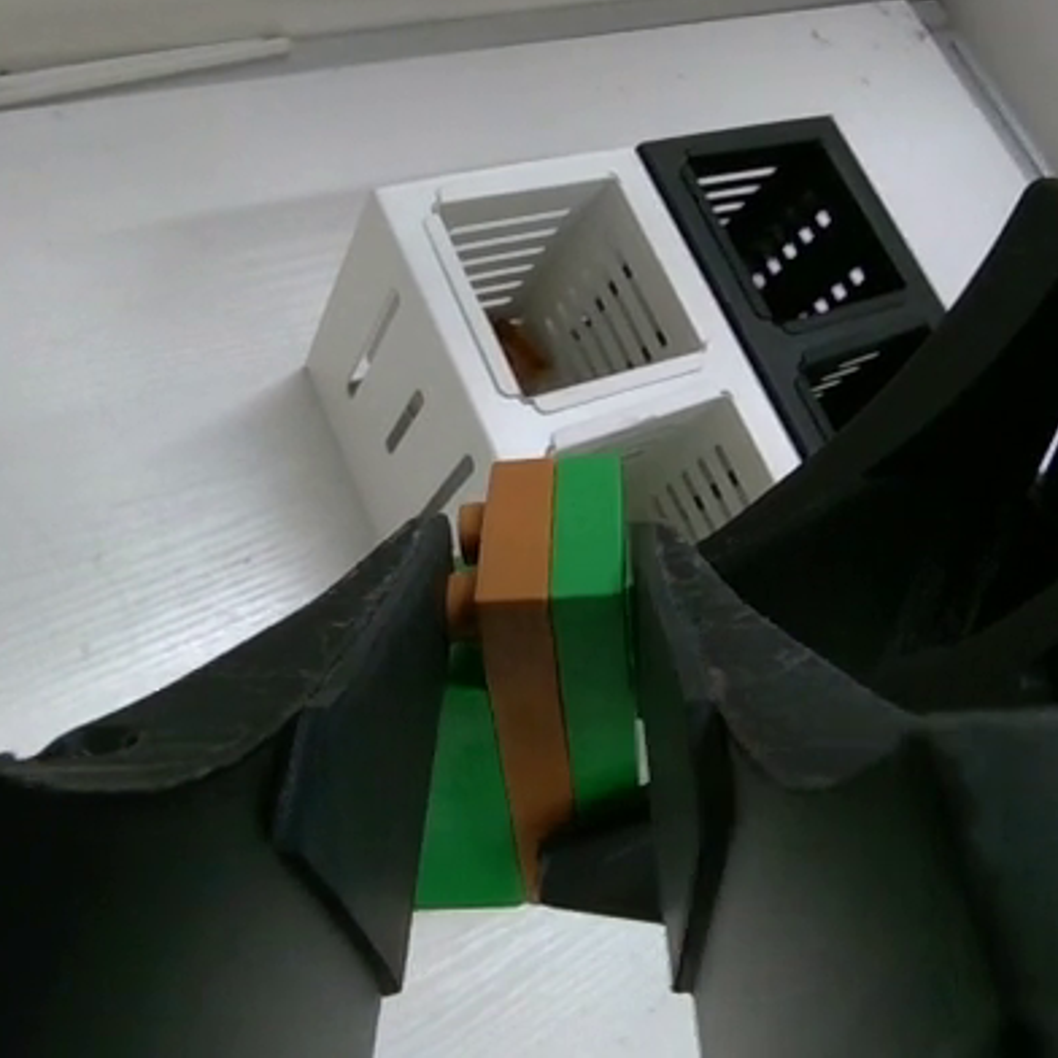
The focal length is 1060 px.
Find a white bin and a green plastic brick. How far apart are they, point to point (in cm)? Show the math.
White bin: at (560, 246), depth ~ 42.2 cm
Green plastic brick: at (589, 533), depth ~ 13.9 cm
Difference in the image plane ~ 8.6 cm
Depth difference = 42.2 - 13.9 = 28.3 cm
Distance = sqrt(difference in the image plane**2 + depth difference**2) = sqrt(8.6**2 + 28.3**2) = 29.6 cm
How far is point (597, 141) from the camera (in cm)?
57.5
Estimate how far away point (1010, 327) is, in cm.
15.6
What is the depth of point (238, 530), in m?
0.410
